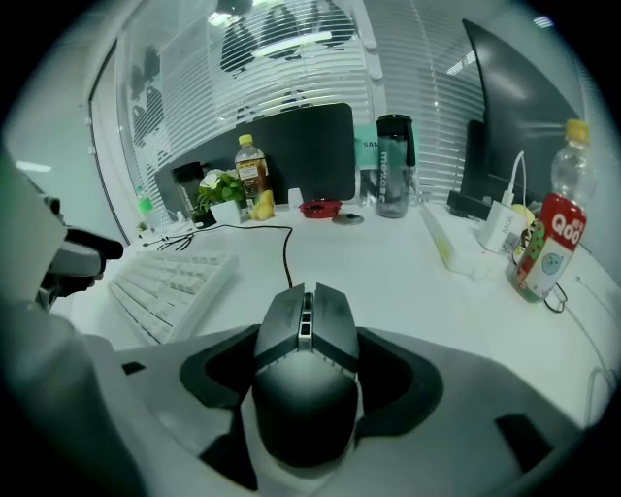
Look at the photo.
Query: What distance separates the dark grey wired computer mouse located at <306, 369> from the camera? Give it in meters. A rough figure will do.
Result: Estimated at 0.07 m.
